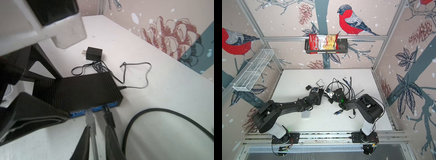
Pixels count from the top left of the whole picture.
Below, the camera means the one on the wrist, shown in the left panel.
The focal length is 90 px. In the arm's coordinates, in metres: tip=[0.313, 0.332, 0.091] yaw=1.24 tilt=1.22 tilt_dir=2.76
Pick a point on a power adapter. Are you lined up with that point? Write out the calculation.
Power adapter: pixel (93, 53)
Where the gripper would land if lowered vertically: (92, 141)
Gap right in the image ≈ -0.001 m
Gap up in the image ≈ 0.212 m
Image right, in the arm's axes = (cos(yaw), sin(yaw)) = (cos(1.24), sin(1.24)) = (0.325, 0.946)
Image up, in the arm's axes = (-sin(yaw), cos(yaw)) = (-0.946, 0.325)
Move = gap right · image right + gap up · image up = -0.001 · (0.325, 0.946) + 0.212 · (-0.946, 0.325) = (-0.201, 0.068) m
New position = tip + move = (0.313, 0.332) + (-0.201, 0.068) = (0.112, 0.400) m
Distance to move = √((-0.201)² + 0.068²) = 0.212 m
Lined up (within 0.02 m)? 0.212 ≥ 0.02, so no
